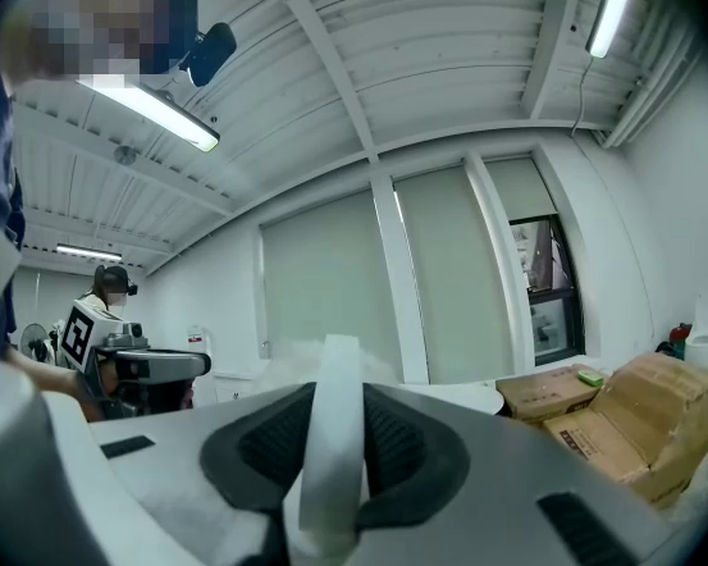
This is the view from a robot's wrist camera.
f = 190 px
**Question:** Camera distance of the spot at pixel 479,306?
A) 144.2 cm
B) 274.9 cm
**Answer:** A)

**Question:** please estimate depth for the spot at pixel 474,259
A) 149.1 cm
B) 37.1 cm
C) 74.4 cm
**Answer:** A)

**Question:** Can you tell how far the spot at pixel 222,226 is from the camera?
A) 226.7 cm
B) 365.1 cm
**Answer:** A)

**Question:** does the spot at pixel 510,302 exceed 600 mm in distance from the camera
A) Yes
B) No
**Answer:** A)

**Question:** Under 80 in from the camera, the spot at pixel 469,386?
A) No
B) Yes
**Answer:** B)

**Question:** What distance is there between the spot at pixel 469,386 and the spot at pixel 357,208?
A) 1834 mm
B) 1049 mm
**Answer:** A)

